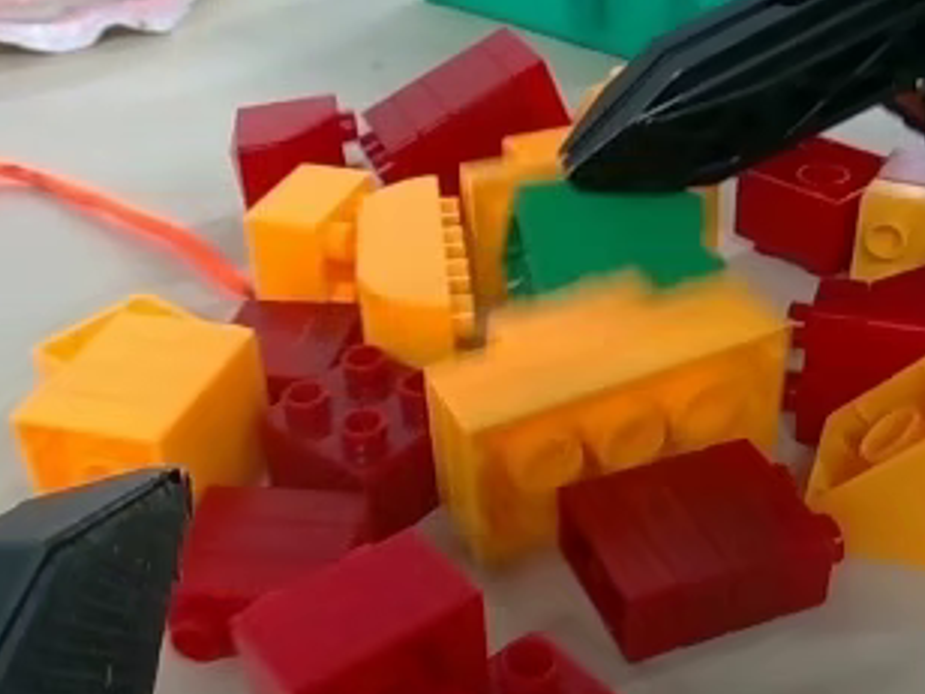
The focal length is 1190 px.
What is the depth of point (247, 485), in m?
0.224
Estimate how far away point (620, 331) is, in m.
0.212
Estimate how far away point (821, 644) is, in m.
0.191
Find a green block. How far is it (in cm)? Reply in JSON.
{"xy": [572, 235], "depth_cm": 23.5}
